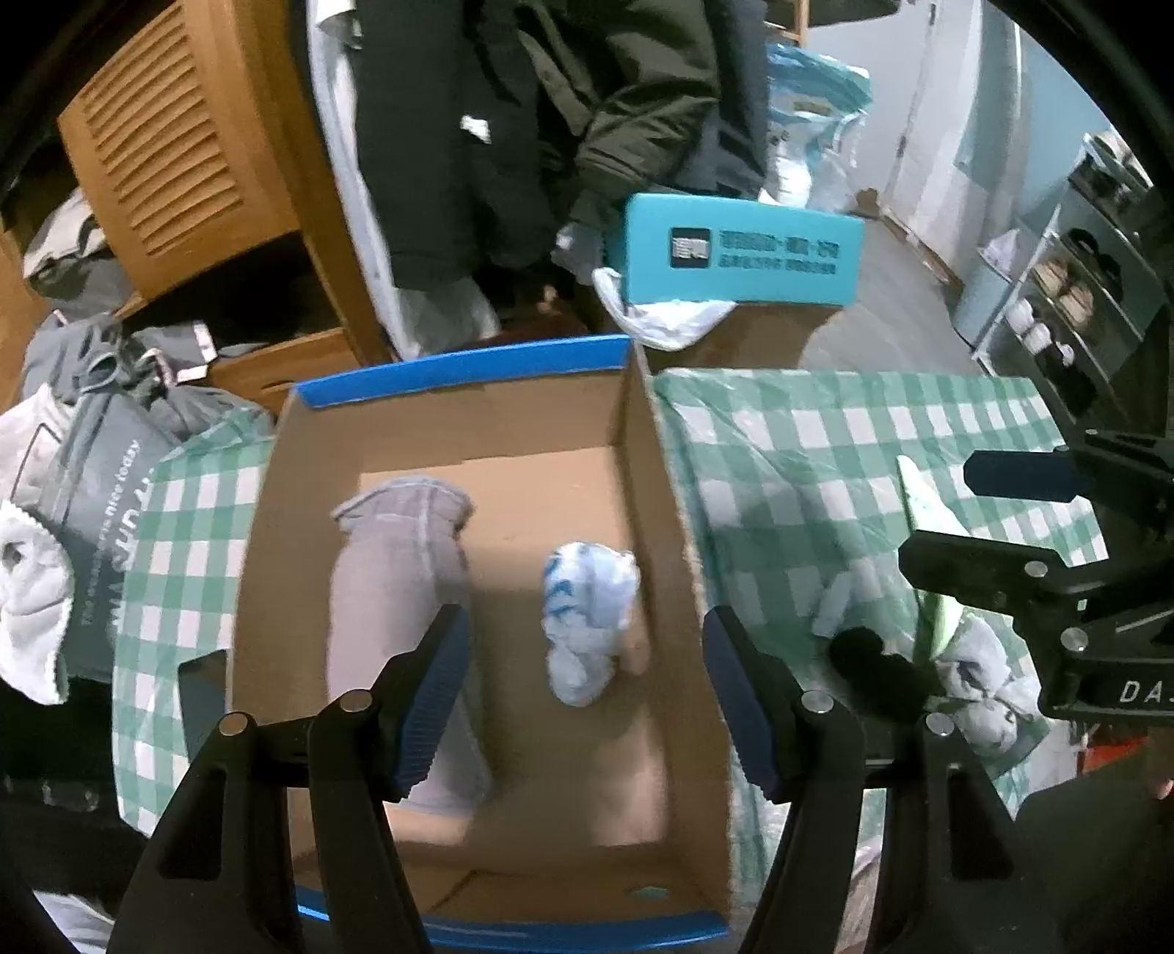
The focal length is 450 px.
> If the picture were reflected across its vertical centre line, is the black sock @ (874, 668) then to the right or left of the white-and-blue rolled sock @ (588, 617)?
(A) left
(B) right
(A) left
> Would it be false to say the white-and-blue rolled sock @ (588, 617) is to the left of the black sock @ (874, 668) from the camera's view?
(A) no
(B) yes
(A) no
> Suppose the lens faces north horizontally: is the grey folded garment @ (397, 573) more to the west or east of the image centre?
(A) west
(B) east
(A) west
